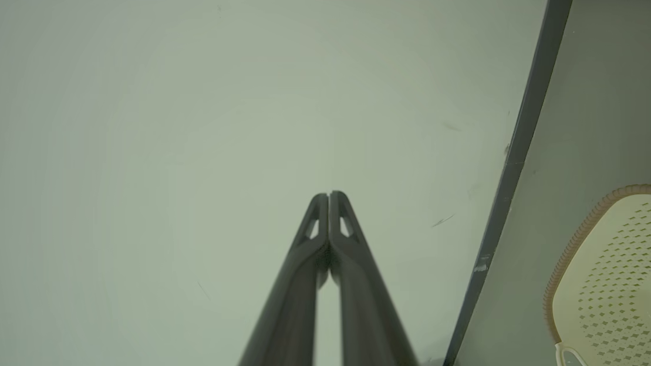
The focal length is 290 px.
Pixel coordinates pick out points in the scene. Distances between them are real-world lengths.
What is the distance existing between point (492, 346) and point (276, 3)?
105.9cm

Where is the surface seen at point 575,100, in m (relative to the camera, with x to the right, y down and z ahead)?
(0.448, -0.148, 0.520)

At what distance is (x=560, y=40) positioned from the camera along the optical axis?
52.2cm

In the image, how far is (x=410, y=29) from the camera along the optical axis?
1.594 ft

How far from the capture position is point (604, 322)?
1.368ft

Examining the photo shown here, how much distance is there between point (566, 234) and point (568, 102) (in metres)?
0.25

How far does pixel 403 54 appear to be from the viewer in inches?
19.97

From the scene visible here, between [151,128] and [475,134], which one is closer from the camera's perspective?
[151,128]

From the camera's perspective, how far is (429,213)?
72.4 cm

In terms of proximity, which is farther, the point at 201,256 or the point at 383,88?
the point at 201,256

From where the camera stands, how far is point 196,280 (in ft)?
2.41

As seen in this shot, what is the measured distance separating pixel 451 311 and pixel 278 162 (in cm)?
81.4

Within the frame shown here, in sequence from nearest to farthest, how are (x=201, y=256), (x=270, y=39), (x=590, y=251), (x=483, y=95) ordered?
(x=590, y=251) → (x=270, y=39) → (x=483, y=95) → (x=201, y=256)

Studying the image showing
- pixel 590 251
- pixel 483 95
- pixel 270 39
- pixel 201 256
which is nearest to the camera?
pixel 590 251

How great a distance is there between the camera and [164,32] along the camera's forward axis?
0.43 meters

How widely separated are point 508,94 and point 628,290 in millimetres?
377

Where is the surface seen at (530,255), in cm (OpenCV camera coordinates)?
(48.0, 17.0, 67.7)

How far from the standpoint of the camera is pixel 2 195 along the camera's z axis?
522 millimetres

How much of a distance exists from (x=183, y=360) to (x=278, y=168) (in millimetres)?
776

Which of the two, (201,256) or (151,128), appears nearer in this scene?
(151,128)

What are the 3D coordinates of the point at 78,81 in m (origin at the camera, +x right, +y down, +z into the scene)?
(-0.395, -0.163, 0.445)

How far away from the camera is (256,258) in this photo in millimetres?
707

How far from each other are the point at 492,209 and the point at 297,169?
0.50m
